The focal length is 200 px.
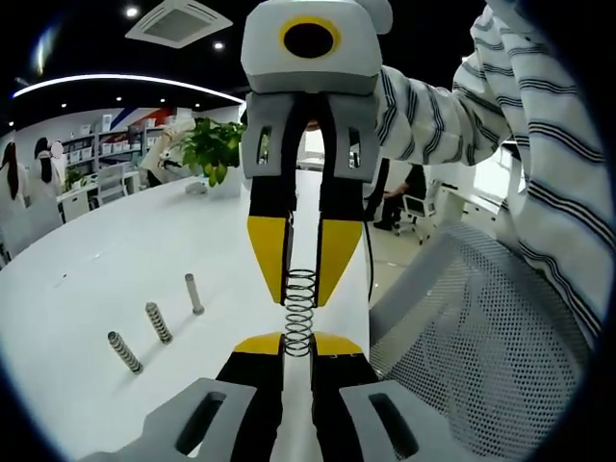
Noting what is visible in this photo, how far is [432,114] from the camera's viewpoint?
16.7cm

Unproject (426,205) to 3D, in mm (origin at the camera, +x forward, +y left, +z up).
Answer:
(2318, -1641, 454)

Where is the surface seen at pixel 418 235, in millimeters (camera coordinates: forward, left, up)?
(2716, -1730, 66)

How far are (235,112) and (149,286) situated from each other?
20.895 ft

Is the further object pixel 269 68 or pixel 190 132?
pixel 190 132

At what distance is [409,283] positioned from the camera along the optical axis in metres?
0.23

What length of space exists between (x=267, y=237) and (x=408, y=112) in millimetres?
201

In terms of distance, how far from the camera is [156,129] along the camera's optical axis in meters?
3.82

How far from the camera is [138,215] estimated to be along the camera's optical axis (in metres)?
0.55

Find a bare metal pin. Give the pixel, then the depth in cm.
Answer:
[194,295], 22.1 cm

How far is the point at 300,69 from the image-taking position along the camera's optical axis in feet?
0.27

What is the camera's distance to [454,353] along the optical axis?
13.1 centimetres

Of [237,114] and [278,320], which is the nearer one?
[278,320]

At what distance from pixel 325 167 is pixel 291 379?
191 millimetres

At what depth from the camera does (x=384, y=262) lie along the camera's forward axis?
7.010 feet

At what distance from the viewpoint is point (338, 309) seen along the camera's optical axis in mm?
270

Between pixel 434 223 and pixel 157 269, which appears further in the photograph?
pixel 434 223

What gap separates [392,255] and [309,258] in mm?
2169
